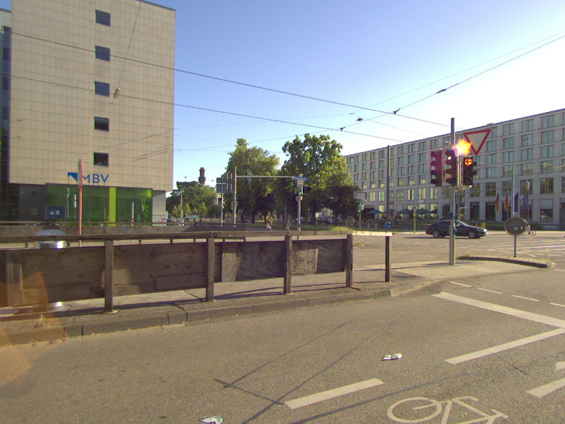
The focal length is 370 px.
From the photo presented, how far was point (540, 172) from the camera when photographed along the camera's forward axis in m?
74.9

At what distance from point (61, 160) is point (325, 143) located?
43.3 meters

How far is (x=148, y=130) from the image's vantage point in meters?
38.2

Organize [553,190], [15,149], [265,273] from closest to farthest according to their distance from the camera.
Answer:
[265,273]
[15,149]
[553,190]

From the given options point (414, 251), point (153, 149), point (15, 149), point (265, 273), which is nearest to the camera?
point (265, 273)

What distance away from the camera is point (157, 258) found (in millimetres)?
5387

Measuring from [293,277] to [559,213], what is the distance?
83458 mm

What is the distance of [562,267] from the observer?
10763 mm

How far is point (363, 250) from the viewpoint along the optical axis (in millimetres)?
15623

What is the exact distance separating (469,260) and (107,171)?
112 ft

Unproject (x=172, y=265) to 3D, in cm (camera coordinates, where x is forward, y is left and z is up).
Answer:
(550, 164, -77)

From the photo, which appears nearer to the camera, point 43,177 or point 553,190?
point 43,177

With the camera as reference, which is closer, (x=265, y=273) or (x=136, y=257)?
(x=136, y=257)

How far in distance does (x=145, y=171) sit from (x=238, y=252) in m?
34.9

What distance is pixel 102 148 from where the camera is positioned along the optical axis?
36.0 meters

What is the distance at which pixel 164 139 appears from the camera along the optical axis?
38.9 metres

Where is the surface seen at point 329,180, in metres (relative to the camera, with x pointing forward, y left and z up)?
(58.59, -7.46, 4.75)

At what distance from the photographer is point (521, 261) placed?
38.2 ft

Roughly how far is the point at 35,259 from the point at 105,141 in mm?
35268

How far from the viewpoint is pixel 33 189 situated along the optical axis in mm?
33463

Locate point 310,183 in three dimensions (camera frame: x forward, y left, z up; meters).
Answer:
(63.84, -4.86, 4.84)

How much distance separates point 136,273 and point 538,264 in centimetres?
1168

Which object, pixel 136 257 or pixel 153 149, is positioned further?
pixel 153 149
